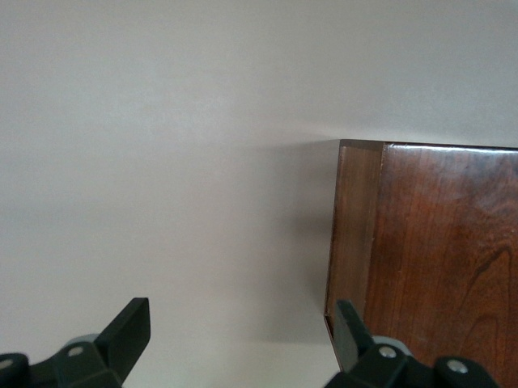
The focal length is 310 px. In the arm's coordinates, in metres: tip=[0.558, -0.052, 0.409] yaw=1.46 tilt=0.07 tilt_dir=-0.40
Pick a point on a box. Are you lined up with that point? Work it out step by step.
Box: at (438, 250)
Spot straight below the gripper: (260, 195)
Gap right in the image ≈ 0.215 m
Gap up in the image ≈ -0.036 m
Image right, in the arm's axes = (cos(yaw), sin(yaw)) = (cos(1.46), sin(1.46)) = (0.111, 0.994)
Image up, in the arm's axes = (-sin(yaw), cos(yaw)) = (-0.994, 0.111)
Move = gap right × image right + gap up × image up = 0.215 × (0.111, 0.994) + (-0.036) × (-0.994, 0.111) = (0.060, 0.210) m
Target = tip + move = (0.558, -0.052) + (0.060, 0.210) = (0.618, 0.158) m
Distance to move = √(0.060² + 0.210²) = 0.218 m
Lined up (within 0.02 m)? 0.218 ≥ 0.02, so no
